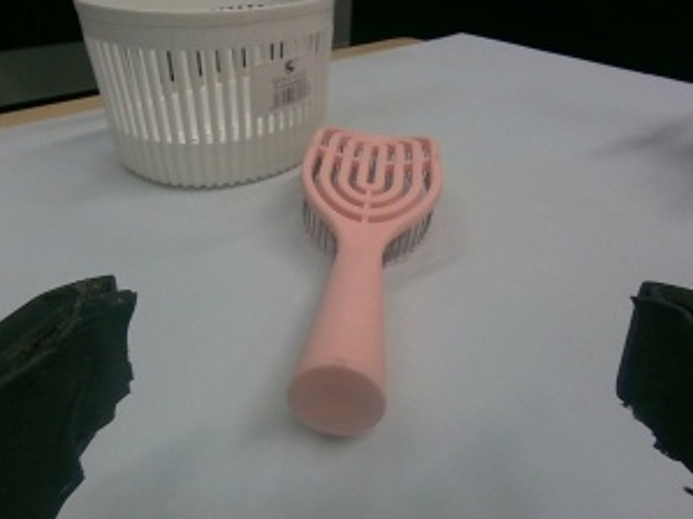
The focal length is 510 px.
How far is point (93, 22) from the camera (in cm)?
26.6
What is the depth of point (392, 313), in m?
0.227
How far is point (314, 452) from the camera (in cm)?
17.0
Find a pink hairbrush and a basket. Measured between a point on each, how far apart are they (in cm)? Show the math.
Pink hairbrush: at (369, 177), depth ≈ 26.9 cm
Basket: at (209, 66), depth ≈ 26.7 cm
Offset across the image ≈ 10.4 cm
Depth offset = 26.9 - 26.7 = 0.2 cm
Total distance = √(offset across the image² + depth offset²) = √(10.4² + 0.2²) = 10.4 cm
